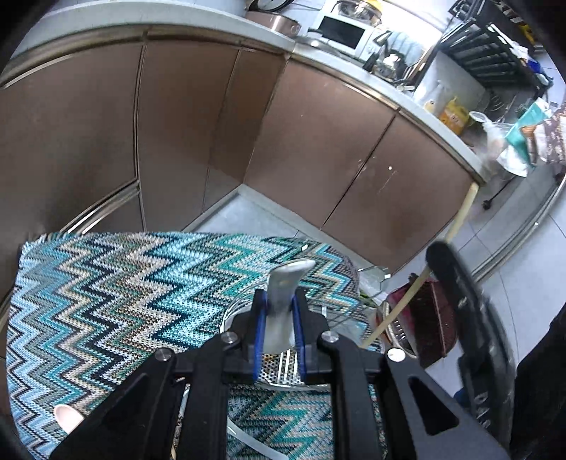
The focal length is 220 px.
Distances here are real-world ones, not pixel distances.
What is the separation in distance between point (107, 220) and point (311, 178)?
0.759 metres

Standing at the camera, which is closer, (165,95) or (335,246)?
(165,95)

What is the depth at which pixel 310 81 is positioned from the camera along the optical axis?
63.2 centimetres

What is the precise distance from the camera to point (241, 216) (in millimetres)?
1041

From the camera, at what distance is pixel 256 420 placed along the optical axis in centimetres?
18.1

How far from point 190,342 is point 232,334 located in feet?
0.614

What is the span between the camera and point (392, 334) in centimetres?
55.2

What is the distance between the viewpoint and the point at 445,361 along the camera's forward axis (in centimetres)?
50.8

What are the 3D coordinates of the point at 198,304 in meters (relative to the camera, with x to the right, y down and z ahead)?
(-0.103, 0.083, 0.251)

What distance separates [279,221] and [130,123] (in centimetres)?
87.0

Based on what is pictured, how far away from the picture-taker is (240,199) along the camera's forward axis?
110.2cm

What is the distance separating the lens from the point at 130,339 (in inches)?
7.42

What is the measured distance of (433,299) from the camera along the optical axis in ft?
1.799

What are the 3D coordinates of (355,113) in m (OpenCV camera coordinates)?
(0.267, -0.445, 0.649)

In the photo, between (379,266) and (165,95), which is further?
(379,266)

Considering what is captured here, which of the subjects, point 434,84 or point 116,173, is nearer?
point 116,173

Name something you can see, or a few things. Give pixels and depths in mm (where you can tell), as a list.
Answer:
- perforated metal utensil holder [283, 368]
- white ceramic spoon [283, 304]: 106 mm
- pink spoon [67, 417]
- zigzag tablecloth [105, 301]: 200 mm

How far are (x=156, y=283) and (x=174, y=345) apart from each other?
83mm
